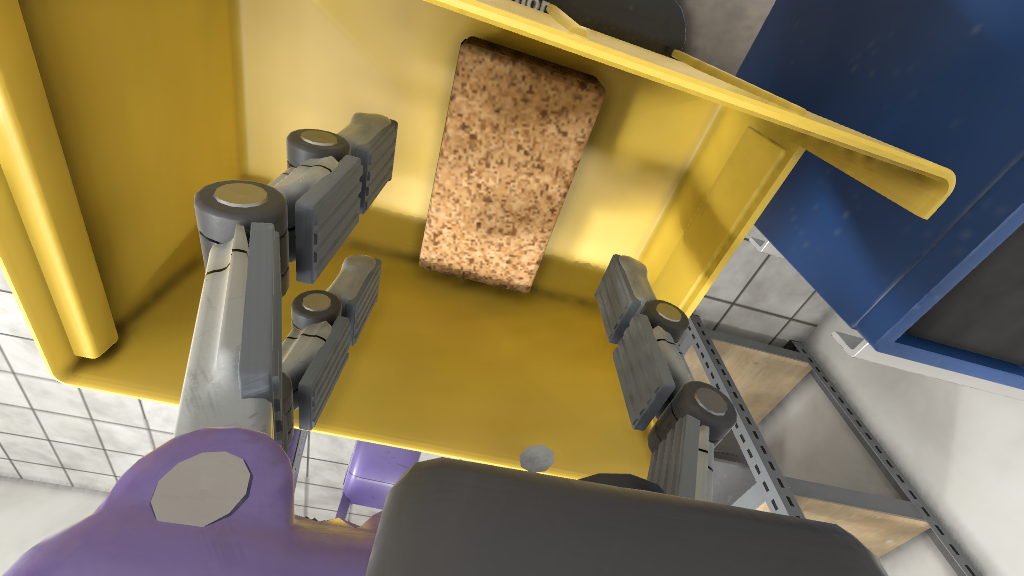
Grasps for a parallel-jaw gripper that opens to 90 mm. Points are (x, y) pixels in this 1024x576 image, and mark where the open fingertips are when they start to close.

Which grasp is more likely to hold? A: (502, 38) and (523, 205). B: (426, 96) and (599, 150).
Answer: B

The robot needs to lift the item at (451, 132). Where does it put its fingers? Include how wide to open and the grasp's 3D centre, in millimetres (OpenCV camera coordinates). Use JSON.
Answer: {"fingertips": [[425, 99], [592, 169]], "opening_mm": 88, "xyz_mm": [0, -73, 212]}

